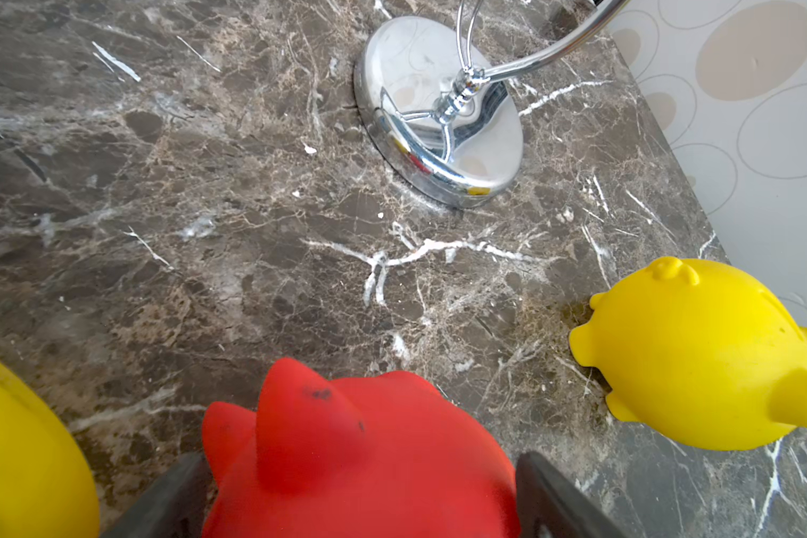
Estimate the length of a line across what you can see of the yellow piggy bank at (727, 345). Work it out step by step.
Actual size ~ 10.0 cm
Edges: (691, 445), (752, 277)
Apparent size = sqrt((752 - 691)**2 + (445 - 277)**2) = 179 px
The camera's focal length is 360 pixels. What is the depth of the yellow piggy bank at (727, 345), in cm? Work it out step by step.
Distance = focal length * actual size / apparent size = 360 * 10.0 / 179 = 20.1 cm
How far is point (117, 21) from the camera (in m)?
0.187
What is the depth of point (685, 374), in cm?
20.4
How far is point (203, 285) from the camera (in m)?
0.166
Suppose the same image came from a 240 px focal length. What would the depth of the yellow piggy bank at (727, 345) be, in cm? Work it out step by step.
Distance = focal length * actual size / apparent size = 240 * 10.0 / 179 = 13.4 cm
